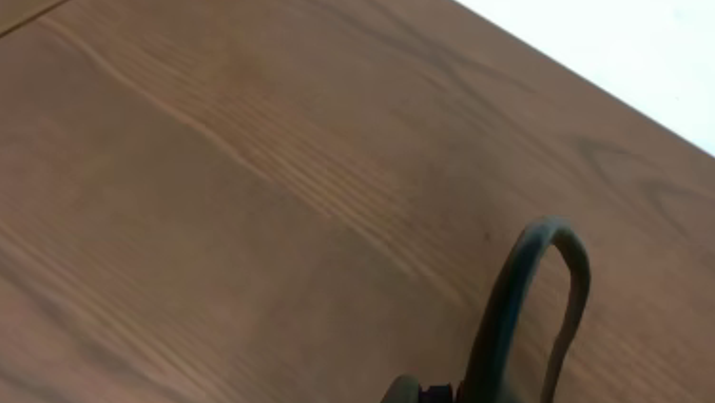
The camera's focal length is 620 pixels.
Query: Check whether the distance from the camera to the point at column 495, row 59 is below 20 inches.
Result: no
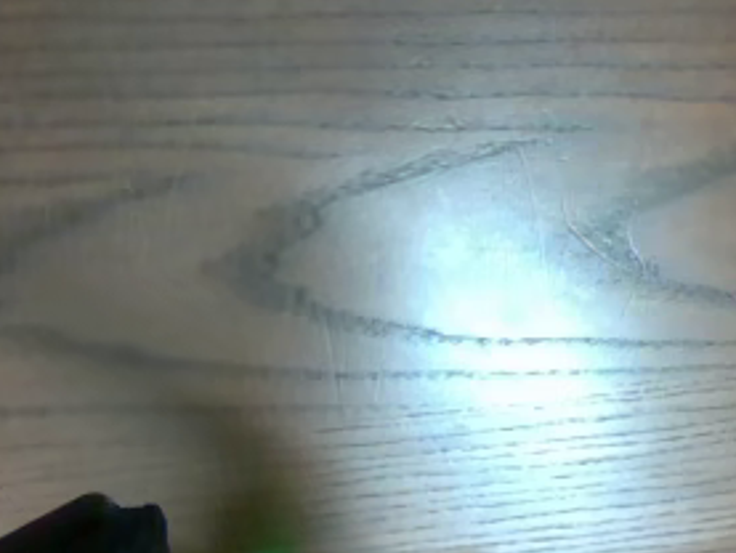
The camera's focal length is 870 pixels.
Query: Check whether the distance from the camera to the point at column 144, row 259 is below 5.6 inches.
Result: no
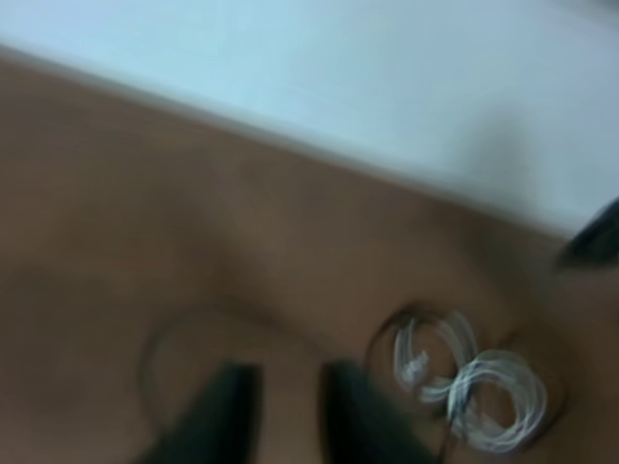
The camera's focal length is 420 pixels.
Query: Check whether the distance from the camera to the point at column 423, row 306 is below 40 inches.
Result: yes
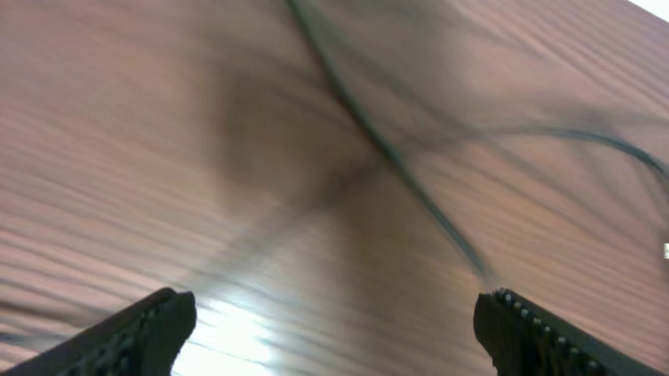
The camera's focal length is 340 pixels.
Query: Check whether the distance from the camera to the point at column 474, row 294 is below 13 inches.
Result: yes
